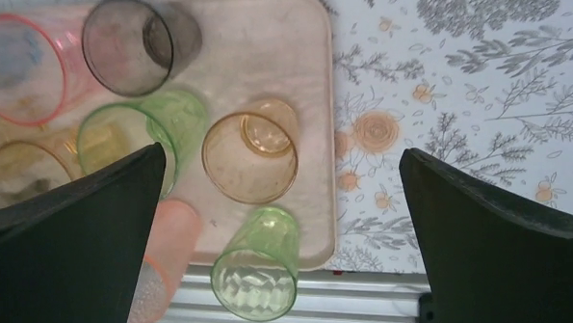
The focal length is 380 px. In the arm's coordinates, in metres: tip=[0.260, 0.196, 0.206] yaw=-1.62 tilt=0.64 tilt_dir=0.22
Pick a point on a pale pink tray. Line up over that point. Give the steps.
Pale pink tray: at (265, 40)
Spot straight below the gripper: (327, 75)
Error right in the picture ~ -0.055 m
Error up in the picture ~ 0.028 m
Picture right, in the arm's axes = (cos(yaw), sin(yaw)) = (cos(-1.62), sin(-1.62)) = (-0.049, -0.999)
Picture up, in the arm's axes = (-sin(yaw), cos(yaw)) = (0.999, -0.049)
Move = error right * picture right + error up * picture up = -0.055 * (-0.049, -0.999) + 0.028 * (0.999, -0.049) = (0.031, 0.054) m
New position = tip + move = (0.260, 0.196) + (0.031, 0.054) = (0.291, 0.250) m
Distance to move = sqrt(0.031**2 + 0.054**2) = 0.062 m
Lined up to begin with (within 0.02 m)? 0.062 >= 0.02, so no
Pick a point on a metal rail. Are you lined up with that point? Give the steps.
Metal rail: at (361, 301)
Spot straight below the gripper: (327, 75)
Error right in the picture ~ 0.041 m
Error up in the picture ~ -0.238 m
Picture right, in the arm's axes = (cos(yaw), sin(yaw)) = (cos(-1.62), sin(-1.62)) = (-0.049, -0.999)
Picture up, in the arm's axes = (-sin(yaw), cos(yaw)) = (0.999, -0.049)
Move = error right * picture right + error up * picture up = 0.041 * (-0.049, -0.999) + (-0.238) * (0.999, -0.049) = (-0.240, -0.029) m
New position = tip + move = (0.260, 0.196) + (-0.240, -0.029) = (0.020, 0.167) m
Distance to move = sqrt((-0.240)**2 + (-0.029)**2) = 0.242 m
Lined up (within 0.02 m)? 0.242 >= 0.02, so no
